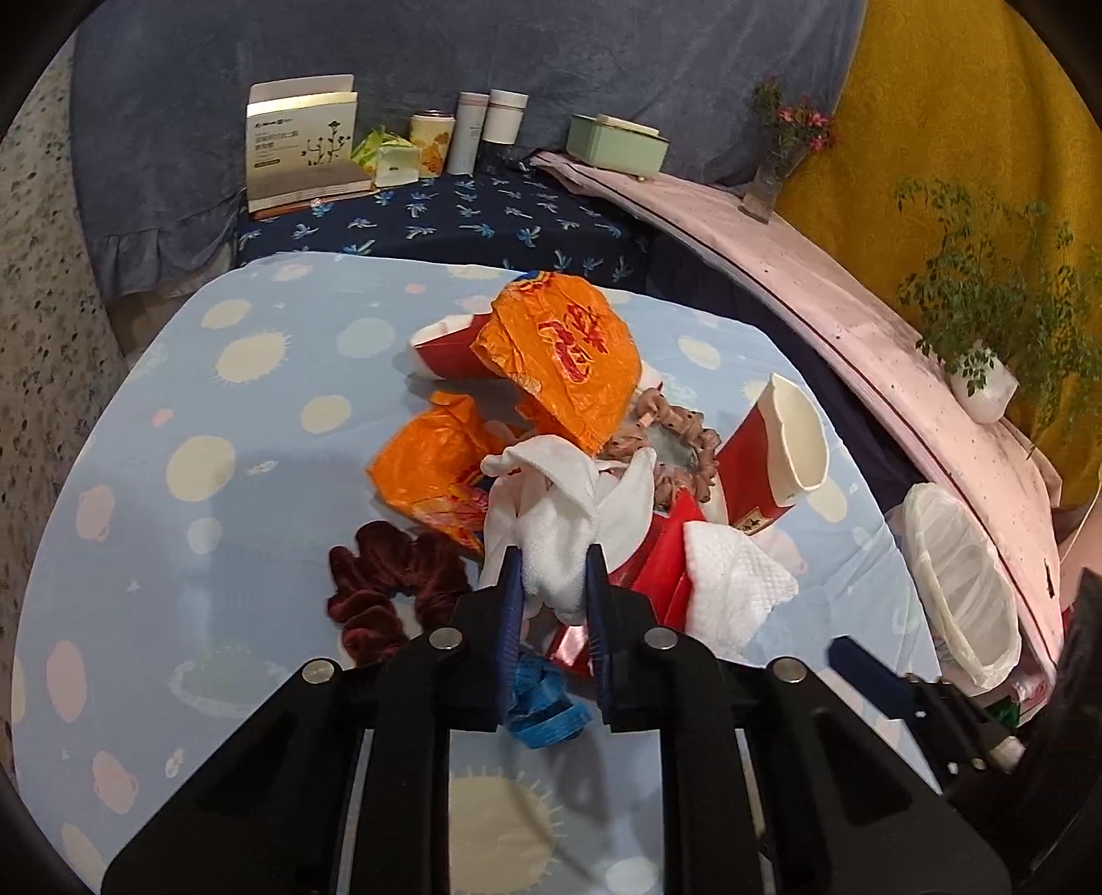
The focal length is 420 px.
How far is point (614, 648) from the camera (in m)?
0.076
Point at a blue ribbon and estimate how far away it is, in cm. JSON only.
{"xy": [545, 703], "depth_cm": 14.9}
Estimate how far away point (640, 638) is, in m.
0.077
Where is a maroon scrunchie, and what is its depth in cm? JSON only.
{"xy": [393, 586], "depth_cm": 16.8}
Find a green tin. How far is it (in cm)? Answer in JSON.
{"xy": [617, 142], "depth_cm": 69.9}
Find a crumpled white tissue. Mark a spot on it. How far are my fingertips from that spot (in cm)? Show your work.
Where the fingertips would meet: pixel (551, 557), depth ≈ 13.1 cm
Crumpled white tissue: pixel (558, 510), depth ≈ 12.7 cm
Forward = object depth - fingertip depth = 12.7 - 13.1 = -0.4 cm
Right of the fingertips ≈ 0.2 cm
Down from the fingertips ≈ -1.6 cm
Total distance = √(forward² + right² + down²) = √((-0.4)² + 0.2² + (-1.6)²) = 1.7 cm
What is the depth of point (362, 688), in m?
0.067
